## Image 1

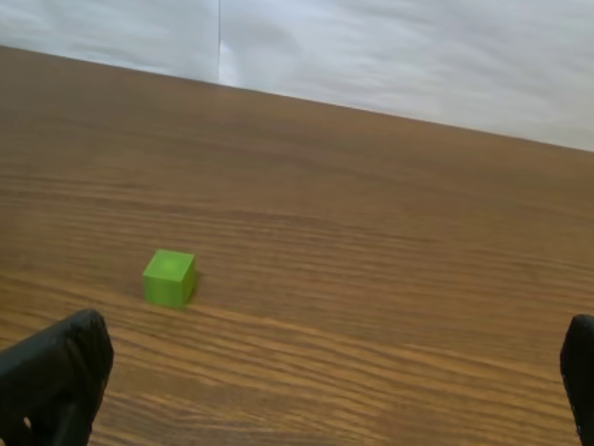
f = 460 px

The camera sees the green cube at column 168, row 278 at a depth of 303 millimeters.
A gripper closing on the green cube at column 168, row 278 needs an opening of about 35 millimeters.
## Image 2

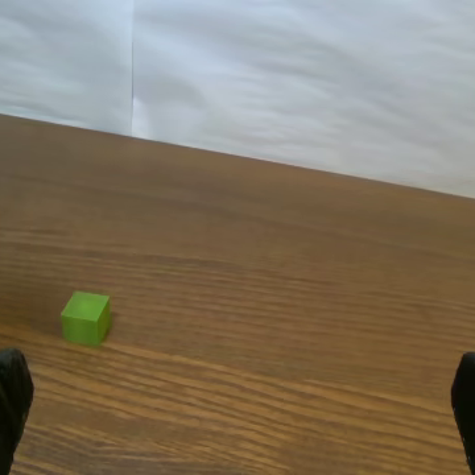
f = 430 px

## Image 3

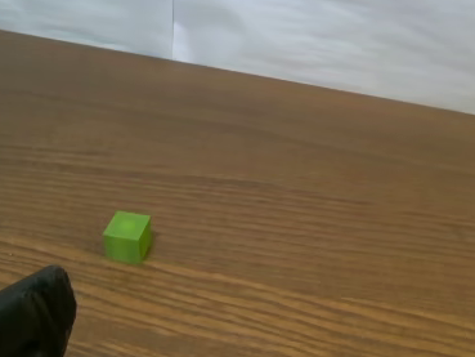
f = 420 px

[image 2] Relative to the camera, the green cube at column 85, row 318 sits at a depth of 303 millimeters.
